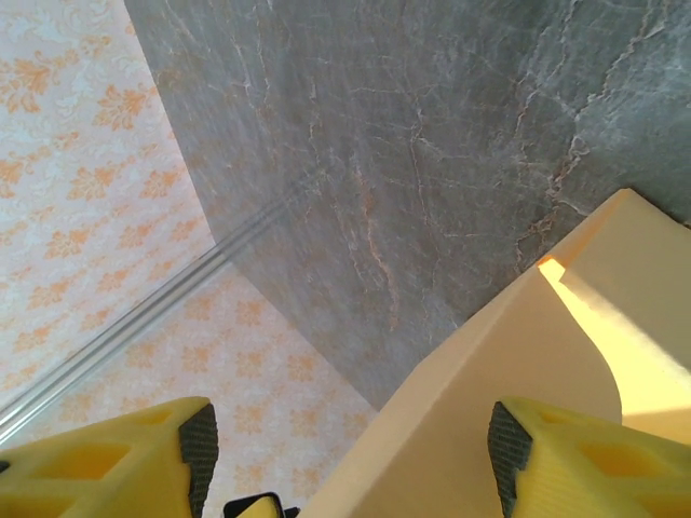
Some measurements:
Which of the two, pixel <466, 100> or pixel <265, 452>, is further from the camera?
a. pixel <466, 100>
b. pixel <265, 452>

b

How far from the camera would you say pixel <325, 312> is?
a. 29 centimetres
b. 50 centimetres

b

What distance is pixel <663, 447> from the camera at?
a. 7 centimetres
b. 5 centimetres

a

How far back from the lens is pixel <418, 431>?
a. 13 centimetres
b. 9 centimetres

b

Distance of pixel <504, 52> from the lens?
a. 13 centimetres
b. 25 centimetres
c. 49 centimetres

a

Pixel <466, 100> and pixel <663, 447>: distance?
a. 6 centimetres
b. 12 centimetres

b

